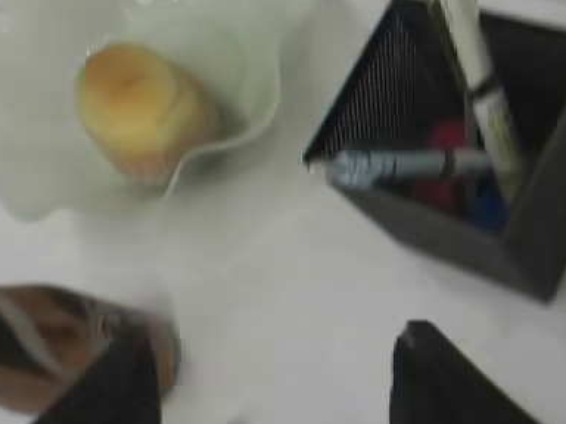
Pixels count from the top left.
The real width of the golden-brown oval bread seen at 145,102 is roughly 5.6 centimeters.
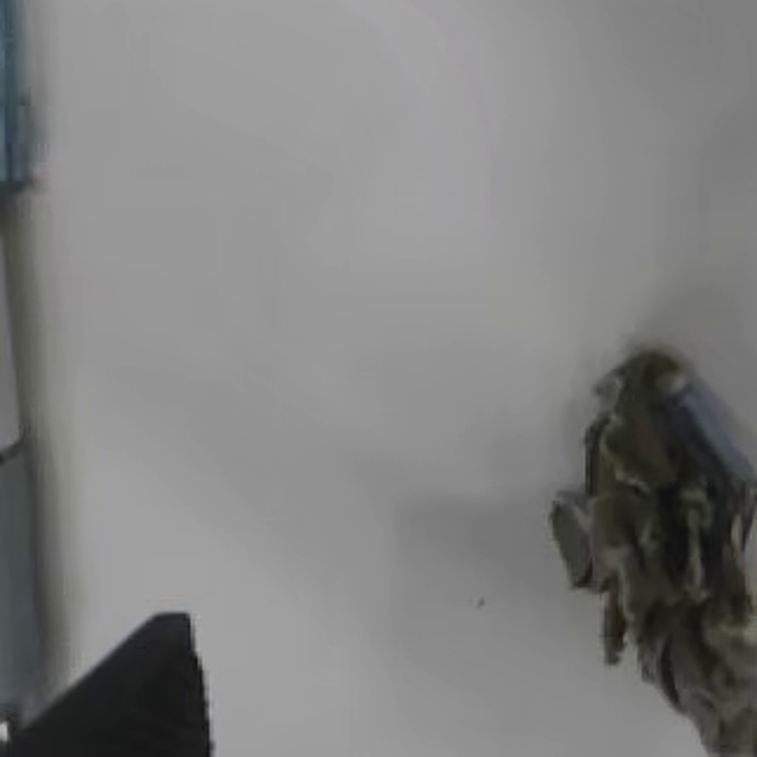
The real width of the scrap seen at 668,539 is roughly 2.5 centimeters.
